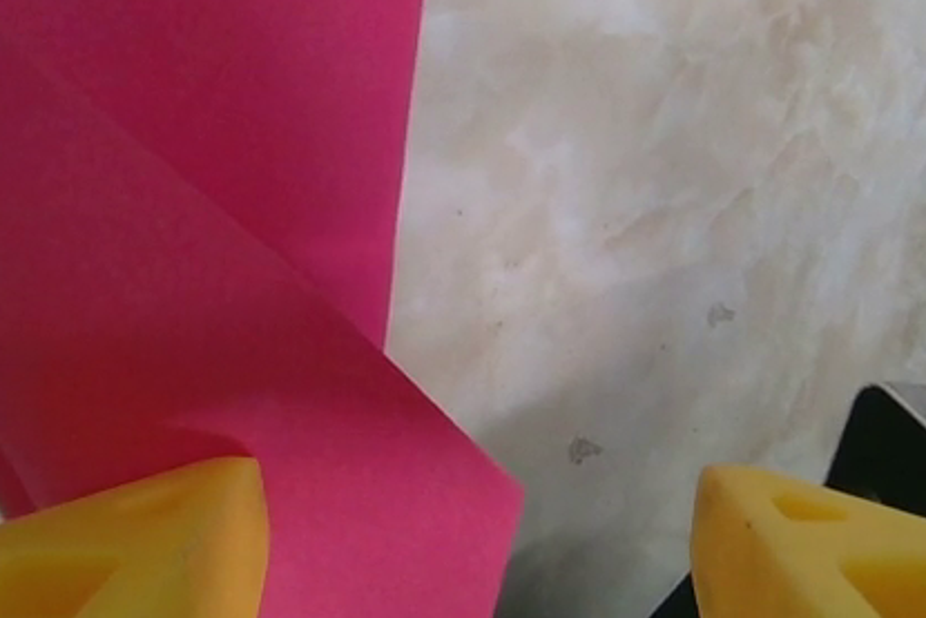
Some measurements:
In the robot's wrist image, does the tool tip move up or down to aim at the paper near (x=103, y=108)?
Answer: up
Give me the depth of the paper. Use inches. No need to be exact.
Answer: 3
